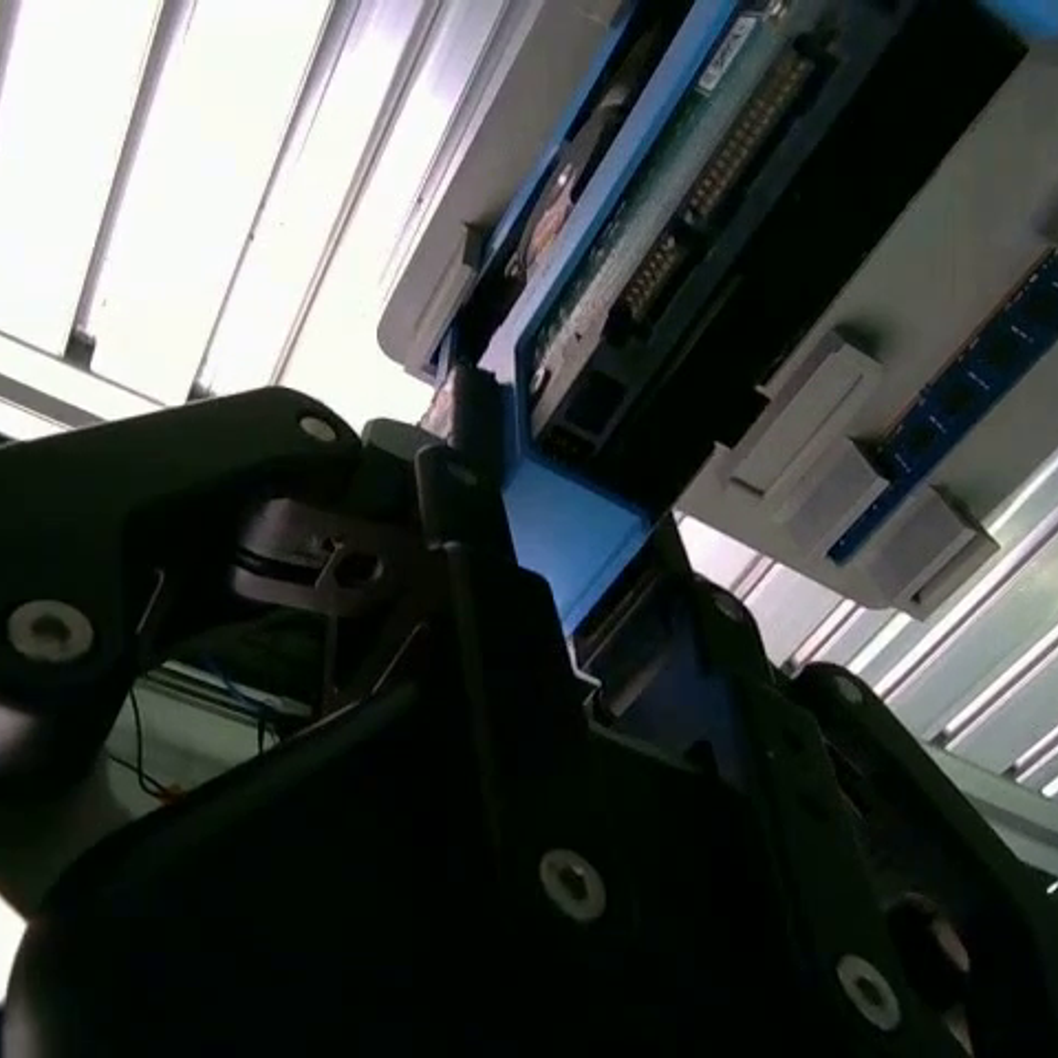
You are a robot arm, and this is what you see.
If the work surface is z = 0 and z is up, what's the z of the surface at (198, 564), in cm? 17.9
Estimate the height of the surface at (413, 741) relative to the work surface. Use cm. 20.1
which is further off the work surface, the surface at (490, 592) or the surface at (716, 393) surface at (490, 592)
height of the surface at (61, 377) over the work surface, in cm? 0.0
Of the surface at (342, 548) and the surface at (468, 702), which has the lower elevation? surface at (342, 548)
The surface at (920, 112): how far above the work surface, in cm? 14.7
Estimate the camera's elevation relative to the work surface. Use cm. 25.8
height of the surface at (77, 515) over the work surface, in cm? 19.1
